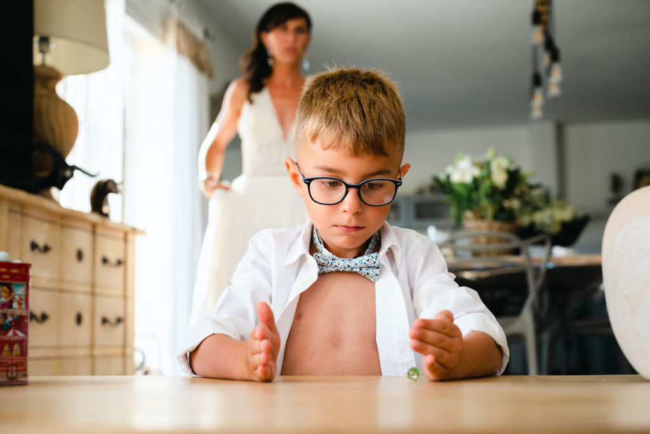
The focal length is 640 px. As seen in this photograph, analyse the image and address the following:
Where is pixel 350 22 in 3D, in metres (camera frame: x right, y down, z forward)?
(0.22, -1.69, 5.57)

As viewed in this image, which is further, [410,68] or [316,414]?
[410,68]

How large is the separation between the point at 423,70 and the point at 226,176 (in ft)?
8.21

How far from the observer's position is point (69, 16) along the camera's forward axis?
2.15m

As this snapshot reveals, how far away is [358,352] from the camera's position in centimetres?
104

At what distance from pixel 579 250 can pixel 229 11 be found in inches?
240

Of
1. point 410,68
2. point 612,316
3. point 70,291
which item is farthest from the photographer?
point 410,68

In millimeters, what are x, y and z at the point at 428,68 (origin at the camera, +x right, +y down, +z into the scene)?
(1097, -1580, 6820)

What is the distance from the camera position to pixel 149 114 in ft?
14.3

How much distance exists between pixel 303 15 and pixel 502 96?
18.8 feet

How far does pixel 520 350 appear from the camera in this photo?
136 inches

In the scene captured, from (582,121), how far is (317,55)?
4.55m

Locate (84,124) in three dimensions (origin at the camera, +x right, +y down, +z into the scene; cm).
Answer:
(-130, -50, 346)

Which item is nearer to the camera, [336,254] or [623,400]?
[623,400]

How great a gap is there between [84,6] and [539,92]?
332 cm

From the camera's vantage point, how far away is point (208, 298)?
2.41 m

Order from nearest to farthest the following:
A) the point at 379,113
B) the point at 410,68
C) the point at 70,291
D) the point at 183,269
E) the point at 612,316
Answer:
the point at 612,316 → the point at 379,113 → the point at 70,291 → the point at 183,269 → the point at 410,68

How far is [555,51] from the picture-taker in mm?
3943

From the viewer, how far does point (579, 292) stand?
2.95 m

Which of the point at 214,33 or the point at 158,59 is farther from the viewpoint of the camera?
the point at 214,33

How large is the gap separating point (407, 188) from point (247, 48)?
3.75m

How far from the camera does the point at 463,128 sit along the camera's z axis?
9.32m

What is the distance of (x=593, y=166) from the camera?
355 inches
